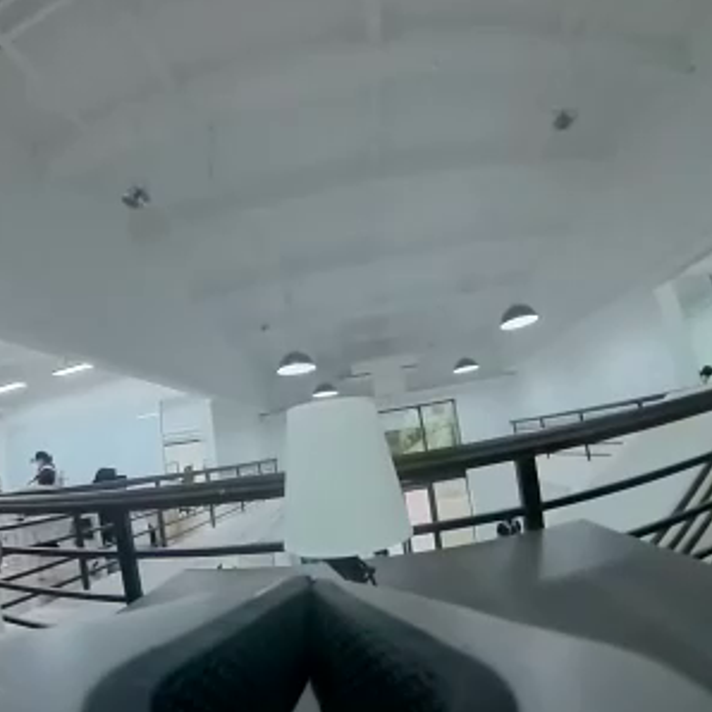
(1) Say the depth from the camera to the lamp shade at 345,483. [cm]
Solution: 38.4
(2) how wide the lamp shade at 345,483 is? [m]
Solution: 0.126
